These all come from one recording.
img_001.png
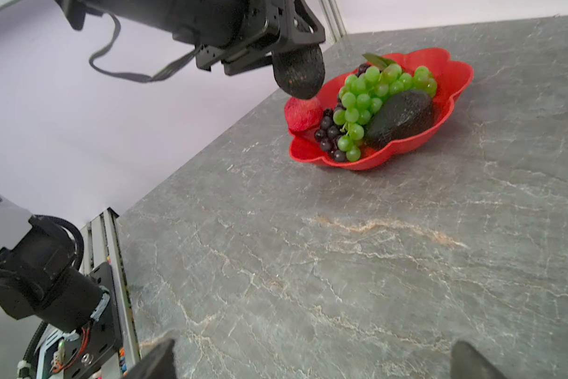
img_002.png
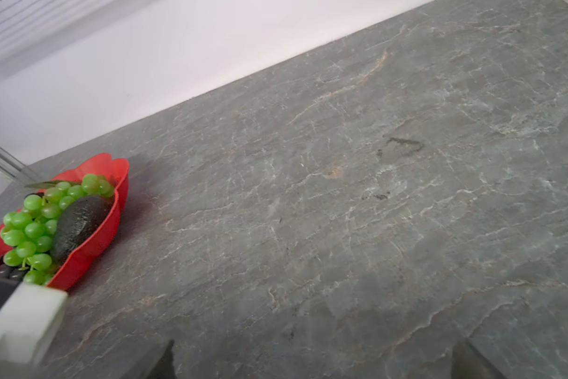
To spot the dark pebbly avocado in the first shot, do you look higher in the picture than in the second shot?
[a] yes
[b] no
a
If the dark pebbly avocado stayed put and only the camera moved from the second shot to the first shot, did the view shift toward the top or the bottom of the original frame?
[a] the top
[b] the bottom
b
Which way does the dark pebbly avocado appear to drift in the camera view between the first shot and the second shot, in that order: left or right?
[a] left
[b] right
a
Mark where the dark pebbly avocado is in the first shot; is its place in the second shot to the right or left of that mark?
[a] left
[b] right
a
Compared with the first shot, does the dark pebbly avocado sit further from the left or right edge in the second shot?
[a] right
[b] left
a
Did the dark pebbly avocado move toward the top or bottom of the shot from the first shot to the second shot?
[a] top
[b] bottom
b
